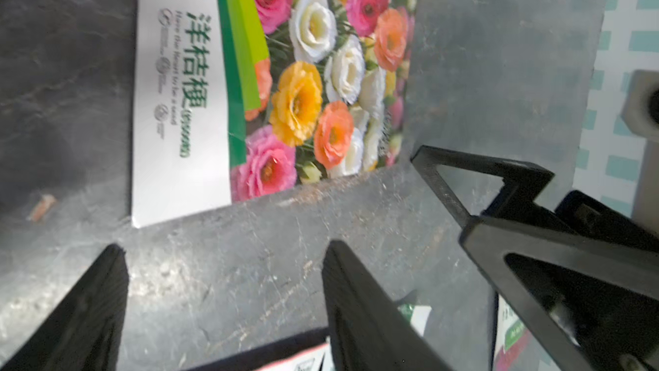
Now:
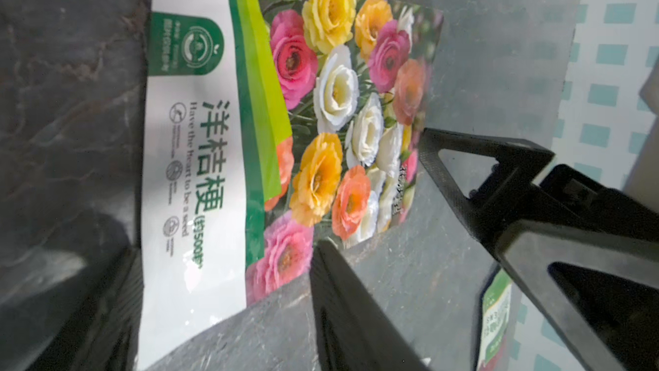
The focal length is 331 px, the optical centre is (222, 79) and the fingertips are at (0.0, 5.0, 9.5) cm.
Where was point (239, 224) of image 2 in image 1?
[223, 126]
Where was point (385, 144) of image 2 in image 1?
[367, 86]
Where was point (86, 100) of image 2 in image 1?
out of view
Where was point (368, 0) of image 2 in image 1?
out of view
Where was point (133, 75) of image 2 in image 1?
out of view
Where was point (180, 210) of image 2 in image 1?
[168, 101]
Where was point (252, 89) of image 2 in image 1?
[230, 9]
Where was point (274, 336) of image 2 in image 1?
[265, 228]
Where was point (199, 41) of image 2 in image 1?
out of view
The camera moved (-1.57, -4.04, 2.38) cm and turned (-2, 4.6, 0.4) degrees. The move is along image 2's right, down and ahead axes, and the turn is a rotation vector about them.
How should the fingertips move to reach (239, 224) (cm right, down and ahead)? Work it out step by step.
In image 1: (223, 126)
Lens distortion: small
Without the rotation = (223, 126) rotated by (2, -4.6, -0.4) degrees = (197, 114)
Disparity in y = 114 - 224 = -110 px
Pixels from centre = 114 - 79 = 35 px
Depth = (focal length * move down - pixels from centre * move ahead) / disparity = (331 * (-4.04) - 35 * 2.38) / (-110) = (-1337.24 - 83.3) / (-110) = -1420.54 / (-110) = 12.9 cm
Right of the camera ~ 0.7 cm
Down from the camera ~ 5.3 cm
From the fingertips = (right, down, depth) - fingertips = (0.7, 5.3, 12.9) - (0.0, 5.0, 9.5) = (0.7, 0.3, 3.4) cm
Between the fingers? no
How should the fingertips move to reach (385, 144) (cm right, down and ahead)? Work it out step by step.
In image 1: (367, 86)
Lens distortion: small
Without the rotation = (367, 86) rotated by (2, -4.6, -0.4) degrees = (336, 74)
Disparity in y = 74 - 144 = -70 px
Pixels from centre = 74 - 79 = -5 px
Depth = (focal length * move down - pixels from centre * move ahead) / disparity = (331 * (-4.04) - (-5) * 2.38) / (-70) = (-1337.24 - (-11.9)) / (-70) = -1325.34 / (-70) = 18.9 cm
Right of the camera ~ 9.4 cm
Down from the camera ~ 3.5 cm
From the fingertips = (right, down, depth) - fingertips = (9.4, 3.5, 18.9) - (0.0, 5.0, 9.5) = (9.4, -1.5, 9.4) cm
Between the fingers? no
